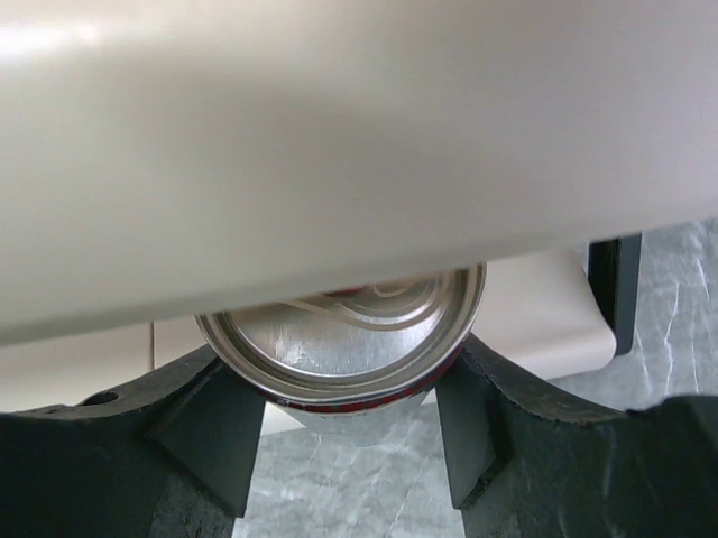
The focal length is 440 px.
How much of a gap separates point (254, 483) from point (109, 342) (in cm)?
10.4

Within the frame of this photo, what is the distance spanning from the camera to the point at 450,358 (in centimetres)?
9.4

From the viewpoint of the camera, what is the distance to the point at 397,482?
0.220m

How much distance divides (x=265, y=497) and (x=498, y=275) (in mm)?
164

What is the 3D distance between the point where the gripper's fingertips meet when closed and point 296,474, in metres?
0.119

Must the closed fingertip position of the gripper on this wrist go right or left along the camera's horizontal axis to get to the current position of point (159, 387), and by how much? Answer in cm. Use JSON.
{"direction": "left", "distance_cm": 3.4}

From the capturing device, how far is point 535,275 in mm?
228

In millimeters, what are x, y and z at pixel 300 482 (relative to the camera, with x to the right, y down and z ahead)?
(-34, 109, 222)

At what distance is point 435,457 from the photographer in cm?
22.4

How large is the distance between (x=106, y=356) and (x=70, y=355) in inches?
0.77

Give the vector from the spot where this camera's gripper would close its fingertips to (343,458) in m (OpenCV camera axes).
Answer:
(-0.007, 0.080, 0.076)

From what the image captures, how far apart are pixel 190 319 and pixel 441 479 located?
15.3cm

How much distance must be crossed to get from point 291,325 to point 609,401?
0.206 m

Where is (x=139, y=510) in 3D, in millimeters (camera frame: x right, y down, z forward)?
(-35, 38, 67)

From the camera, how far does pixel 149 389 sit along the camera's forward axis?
81 millimetres

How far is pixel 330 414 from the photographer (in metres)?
0.092

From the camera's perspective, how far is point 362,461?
22.4 cm

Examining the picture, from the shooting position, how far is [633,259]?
0.674ft

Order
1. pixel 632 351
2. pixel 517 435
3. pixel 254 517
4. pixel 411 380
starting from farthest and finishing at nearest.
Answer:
pixel 632 351 > pixel 254 517 > pixel 411 380 > pixel 517 435

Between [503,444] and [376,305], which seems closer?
[503,444]

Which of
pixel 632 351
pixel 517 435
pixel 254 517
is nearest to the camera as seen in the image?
pixel 517 435

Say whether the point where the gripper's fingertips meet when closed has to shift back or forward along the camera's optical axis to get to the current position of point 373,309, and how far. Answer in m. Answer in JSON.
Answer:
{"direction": "back", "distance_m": 0.055}

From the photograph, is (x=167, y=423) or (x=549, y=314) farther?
(x=549, y=314)

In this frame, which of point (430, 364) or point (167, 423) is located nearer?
point (167, 423)

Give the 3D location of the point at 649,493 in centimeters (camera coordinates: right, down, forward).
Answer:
(2.4, 2.0, 3.8)

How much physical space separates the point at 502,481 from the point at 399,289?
0.134 feet

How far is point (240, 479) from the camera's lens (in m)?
0.110
